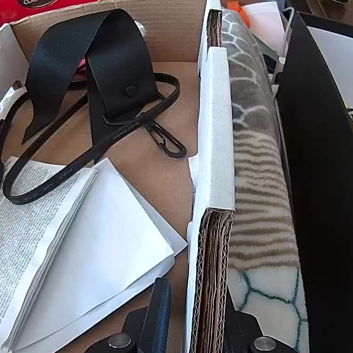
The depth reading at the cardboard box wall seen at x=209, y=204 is 0.08 m.
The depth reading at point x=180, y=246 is 0.13 m.
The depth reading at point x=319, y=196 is 0.18 m.
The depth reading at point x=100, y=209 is 0.14 m.
